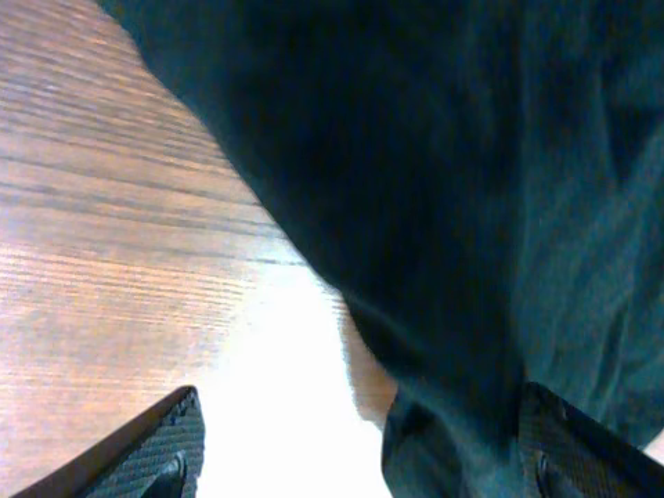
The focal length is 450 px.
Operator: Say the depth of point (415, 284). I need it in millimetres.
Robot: 173 millimetres
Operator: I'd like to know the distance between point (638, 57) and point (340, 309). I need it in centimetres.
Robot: 14.7 centimetres
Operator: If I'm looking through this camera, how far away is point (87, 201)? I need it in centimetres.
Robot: 13.5 centimetres
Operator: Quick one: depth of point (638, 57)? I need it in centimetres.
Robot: 15.7 centimetres
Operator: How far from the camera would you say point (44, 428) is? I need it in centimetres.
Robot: 17.6 centimetres
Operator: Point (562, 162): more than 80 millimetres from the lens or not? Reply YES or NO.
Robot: YES
